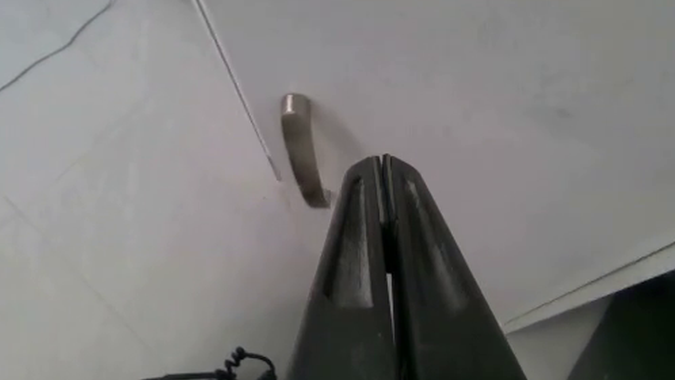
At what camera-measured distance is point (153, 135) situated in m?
1.068

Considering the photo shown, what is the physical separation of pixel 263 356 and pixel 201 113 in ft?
1.924

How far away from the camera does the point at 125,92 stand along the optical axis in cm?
113.8

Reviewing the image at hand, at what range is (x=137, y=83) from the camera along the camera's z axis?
3.759 feet

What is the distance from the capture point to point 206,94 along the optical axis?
3.608 feet

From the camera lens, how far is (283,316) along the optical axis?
854mm

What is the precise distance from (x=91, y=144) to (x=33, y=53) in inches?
16.06

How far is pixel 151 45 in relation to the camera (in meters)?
1.196

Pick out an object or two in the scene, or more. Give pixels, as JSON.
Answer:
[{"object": "metal handle", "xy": [302, 149]}]

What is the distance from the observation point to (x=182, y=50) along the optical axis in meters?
1.170

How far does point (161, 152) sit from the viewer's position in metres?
1.043

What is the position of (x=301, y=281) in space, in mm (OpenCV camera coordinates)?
(-71, 180, 874)

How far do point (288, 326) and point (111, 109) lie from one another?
0.715m

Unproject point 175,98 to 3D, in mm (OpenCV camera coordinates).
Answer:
(-402, -227, 1107)
